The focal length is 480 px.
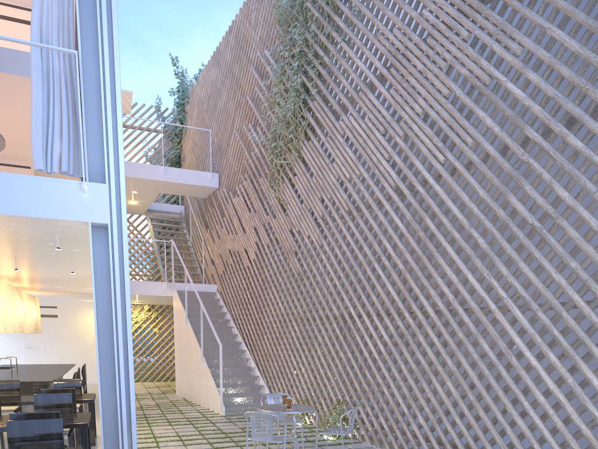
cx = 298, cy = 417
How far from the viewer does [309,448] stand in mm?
3245

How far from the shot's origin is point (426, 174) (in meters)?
2.74

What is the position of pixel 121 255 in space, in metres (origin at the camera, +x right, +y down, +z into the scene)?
(-0.81, -0.74, 2.19)

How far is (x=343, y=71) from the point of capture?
138 inches

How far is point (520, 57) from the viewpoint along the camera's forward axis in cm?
356

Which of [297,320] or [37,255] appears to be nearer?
[37,255]

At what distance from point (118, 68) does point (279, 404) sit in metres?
1.83

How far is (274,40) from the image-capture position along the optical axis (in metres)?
4.44

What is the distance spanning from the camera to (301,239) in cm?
412

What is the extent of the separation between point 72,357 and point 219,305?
112 inches

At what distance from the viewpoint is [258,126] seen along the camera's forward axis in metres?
4.74

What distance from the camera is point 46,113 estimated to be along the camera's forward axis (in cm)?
209

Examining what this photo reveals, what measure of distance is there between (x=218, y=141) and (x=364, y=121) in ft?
11.1

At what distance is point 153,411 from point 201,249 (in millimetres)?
2971

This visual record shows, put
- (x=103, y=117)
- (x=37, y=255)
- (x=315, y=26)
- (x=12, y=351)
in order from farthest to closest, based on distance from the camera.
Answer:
(x=12, y=351) > (x=315, y=26) > (x=37, y=255) > (x=103, y=117)

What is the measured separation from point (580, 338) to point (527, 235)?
59 cm

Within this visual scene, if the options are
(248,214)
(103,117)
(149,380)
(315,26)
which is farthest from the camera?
(149,380)

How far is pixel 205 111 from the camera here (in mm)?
6283

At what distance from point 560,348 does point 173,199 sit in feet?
20.9

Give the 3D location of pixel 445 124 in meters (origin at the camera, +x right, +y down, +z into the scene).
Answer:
(0.79, -1.58, 2.60)

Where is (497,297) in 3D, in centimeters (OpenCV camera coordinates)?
(101, -61, 244)

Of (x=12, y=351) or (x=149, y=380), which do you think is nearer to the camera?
(x=12, y=351)

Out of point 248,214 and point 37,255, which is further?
point 248,214
